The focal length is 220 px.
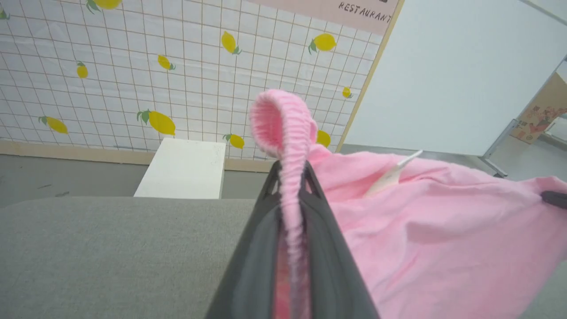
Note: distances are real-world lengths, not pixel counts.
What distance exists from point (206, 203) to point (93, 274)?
162mm

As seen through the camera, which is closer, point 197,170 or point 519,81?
point 197,170

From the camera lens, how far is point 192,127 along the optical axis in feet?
2.509

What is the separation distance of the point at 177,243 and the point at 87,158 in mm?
787

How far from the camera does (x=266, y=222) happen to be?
69 mm

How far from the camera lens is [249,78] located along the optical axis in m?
0.687

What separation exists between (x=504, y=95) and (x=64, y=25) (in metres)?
1.848

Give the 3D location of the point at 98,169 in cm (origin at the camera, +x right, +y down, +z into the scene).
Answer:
(-69.0, 7.0, 78.4)

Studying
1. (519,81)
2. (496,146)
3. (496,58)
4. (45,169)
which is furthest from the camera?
(496,146)

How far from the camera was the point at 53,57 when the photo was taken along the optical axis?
566 millimetres

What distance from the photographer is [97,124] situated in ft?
2.322

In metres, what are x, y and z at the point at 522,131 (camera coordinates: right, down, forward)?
(2.394, -0.187, 2.021)

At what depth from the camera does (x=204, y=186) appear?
2.121ft

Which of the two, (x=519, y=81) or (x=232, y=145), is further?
(x=519, y=81)

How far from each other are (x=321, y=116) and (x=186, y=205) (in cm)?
59.7

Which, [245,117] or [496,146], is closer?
[245,117]

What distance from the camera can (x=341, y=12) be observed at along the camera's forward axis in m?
0.610

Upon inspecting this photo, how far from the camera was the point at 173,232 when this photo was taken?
0.953 feet

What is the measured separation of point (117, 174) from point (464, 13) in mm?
1481

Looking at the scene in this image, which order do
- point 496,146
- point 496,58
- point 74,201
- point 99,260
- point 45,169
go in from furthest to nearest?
point 496,146, point 496,58, point 45,169, point 74,201, point 99,260

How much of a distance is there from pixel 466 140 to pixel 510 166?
0.704m

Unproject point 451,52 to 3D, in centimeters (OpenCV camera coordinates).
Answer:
(73.5, -42.7, 90.6)

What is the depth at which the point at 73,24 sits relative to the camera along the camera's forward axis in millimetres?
528
